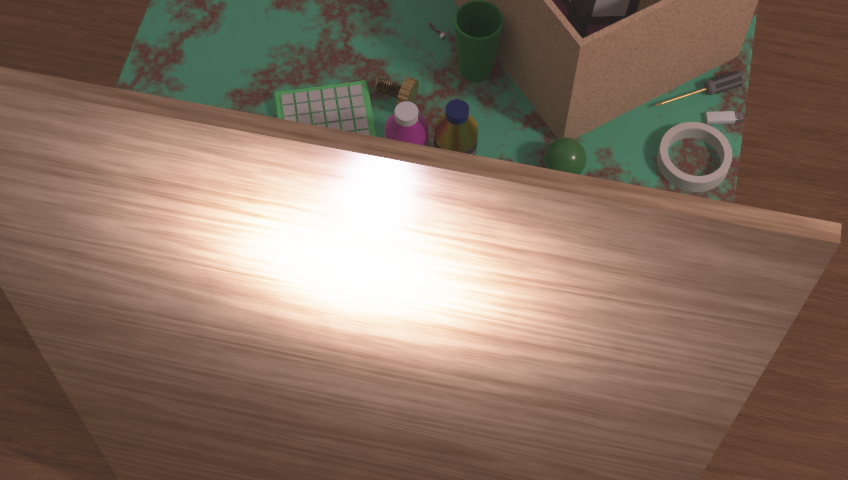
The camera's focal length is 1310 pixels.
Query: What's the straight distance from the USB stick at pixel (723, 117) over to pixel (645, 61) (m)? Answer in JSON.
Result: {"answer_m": 0.16}
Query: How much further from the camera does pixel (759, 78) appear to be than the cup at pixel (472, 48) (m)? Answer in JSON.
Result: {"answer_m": 1.11}
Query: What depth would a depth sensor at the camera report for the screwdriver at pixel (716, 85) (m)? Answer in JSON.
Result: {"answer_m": 1.81}
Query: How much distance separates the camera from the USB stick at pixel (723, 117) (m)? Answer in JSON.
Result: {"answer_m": 1.80}
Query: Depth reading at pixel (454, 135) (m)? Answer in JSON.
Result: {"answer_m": 1.66}
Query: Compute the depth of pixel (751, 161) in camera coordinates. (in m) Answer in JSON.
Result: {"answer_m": 2.77}
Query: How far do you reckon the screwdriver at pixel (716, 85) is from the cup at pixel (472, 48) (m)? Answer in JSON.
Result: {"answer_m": 0.35}
